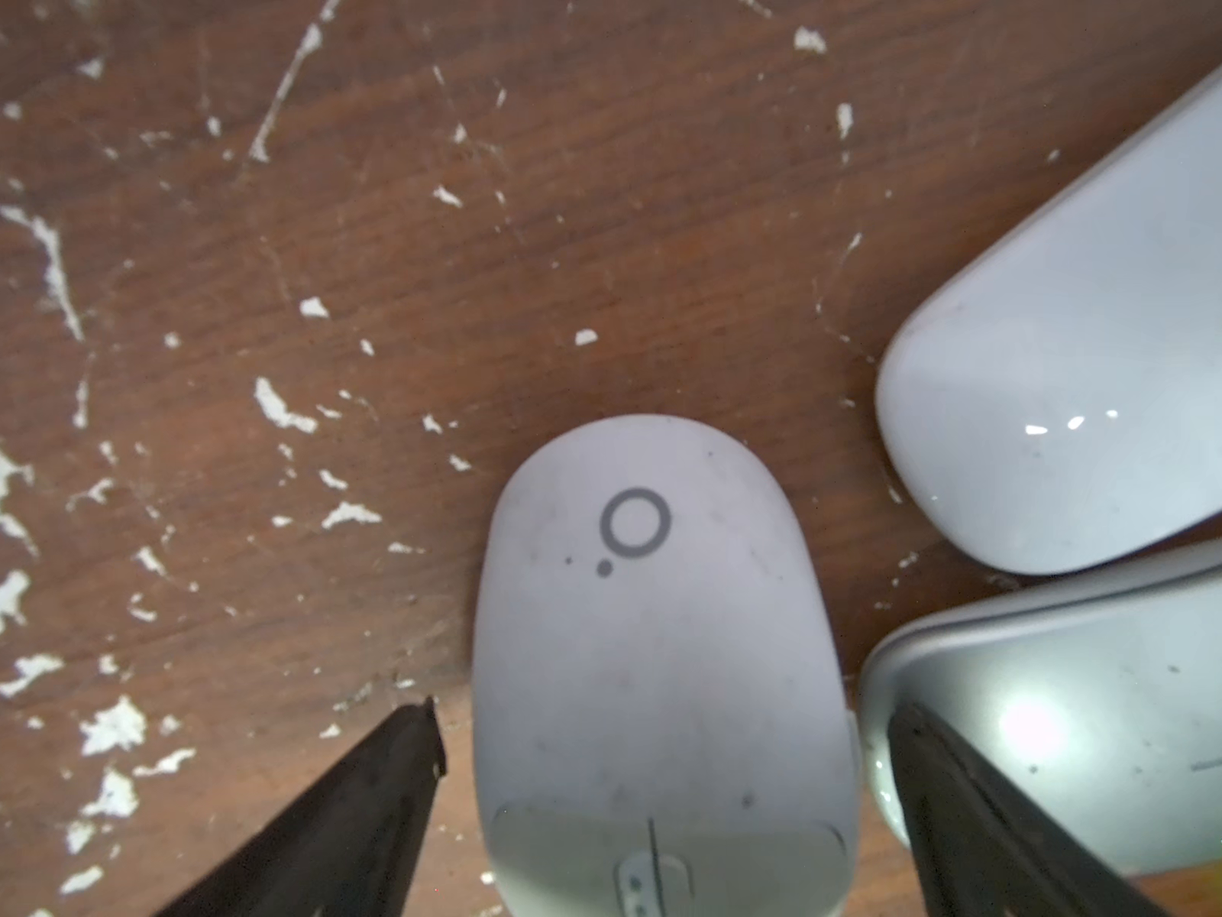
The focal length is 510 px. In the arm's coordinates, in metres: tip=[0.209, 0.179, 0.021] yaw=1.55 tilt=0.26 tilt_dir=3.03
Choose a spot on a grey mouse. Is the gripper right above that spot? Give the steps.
Grey mouse: pixel (1142, 699)
Where the gripper would land: (656, 741)
Offset right in the image ≈ 0.088 m
Offset up in the image ≈ 0.009 m
Image right, in the arm's axes = (cos(yaw), sin(yaw)) = (cos(1.55), sin(1.55)) = (0.021, 1.000)
Image up, in the arm's axes = (-sin(yaw), cos(yaw)) = (-1.000, 0.021)
Move = offset right · image right + offset up · image up = 0.088 · (0.021, 1.000) + 0.009 · (-1.000, 0.021) = (-0.007, 0.088) m
Goal = tip + move = (0.209, 0.179) + (-0.007, 0.088) = (0.202, 0.267) m
Length of the move = √((-0.007)² + 0.088²) = 0.088 m
Lined up (within 0.02 m)? 0.088 ≥ 0.02, so no
